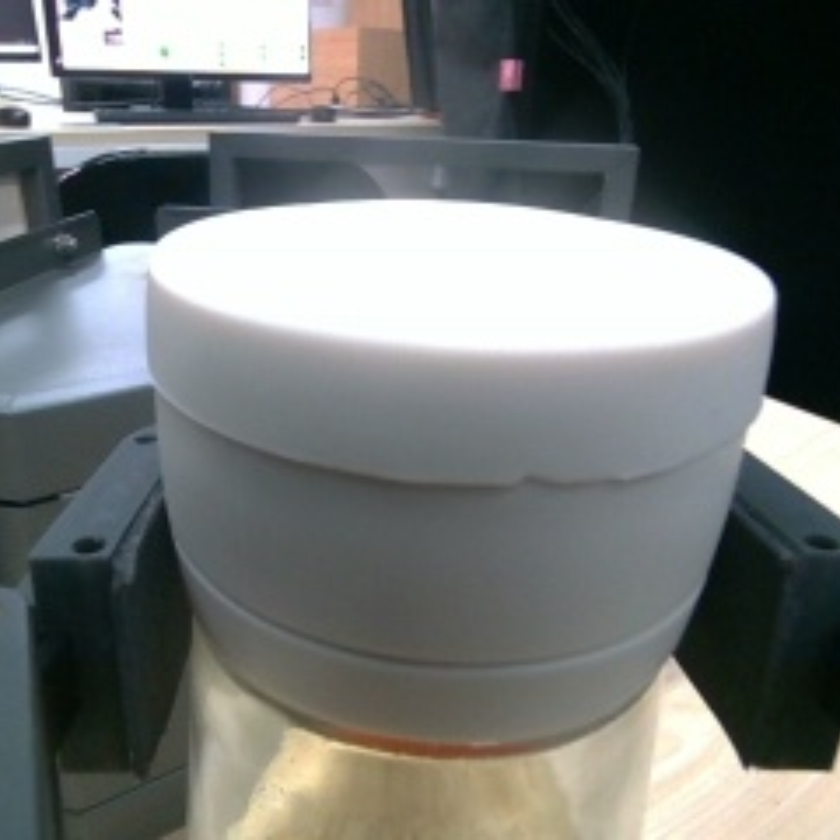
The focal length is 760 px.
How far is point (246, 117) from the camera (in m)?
1.737
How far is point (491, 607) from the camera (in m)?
0.062
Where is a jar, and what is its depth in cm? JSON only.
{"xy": [463, 509], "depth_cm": 5.8}
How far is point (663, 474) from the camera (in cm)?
6.1
